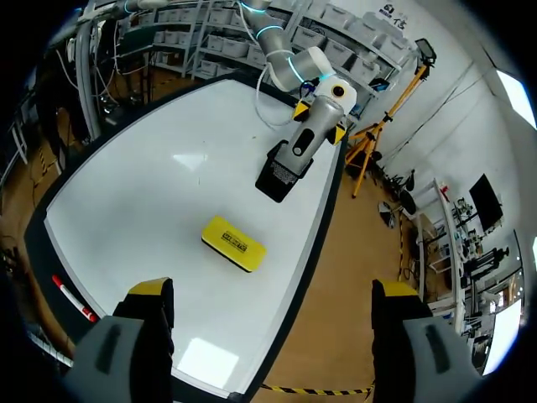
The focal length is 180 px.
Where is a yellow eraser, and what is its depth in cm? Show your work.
Position in the image: (245, 252)
Opposite edges: (207, 226), (260, 262)
Size in pixels = sqrt((260 - 207)^2 + (262 - 226)^2) = 64 px
True size: about 10.6 cm
Distance = focal length * true size / size in pixels = 180 * 10.6 / 64 = 29.8 cm
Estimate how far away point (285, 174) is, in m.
0.329
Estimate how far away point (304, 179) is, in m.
0.461
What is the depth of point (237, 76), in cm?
68.7
